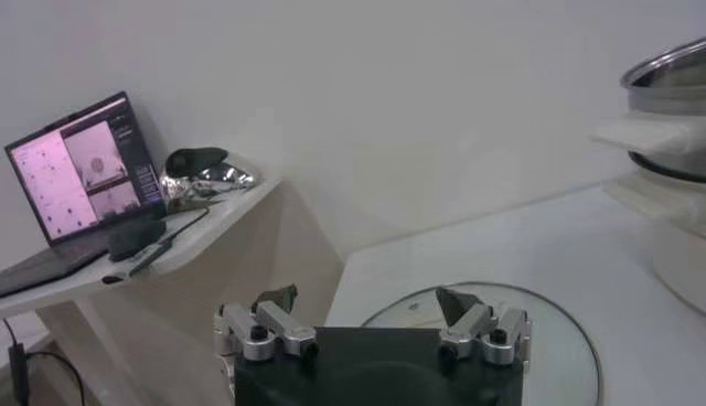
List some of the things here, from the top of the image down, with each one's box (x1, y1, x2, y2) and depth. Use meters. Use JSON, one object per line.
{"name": "shiny silver object", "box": [621, 38, 706, 115], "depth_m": 0.387}
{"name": "laptop", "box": [0, 93, 164, 297], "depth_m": 0.764}
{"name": "shiny silver object", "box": [160, 152, 260, 202], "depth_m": 0.688}
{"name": "round glass lid", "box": [363, 282, 602, 406], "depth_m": 0.347}

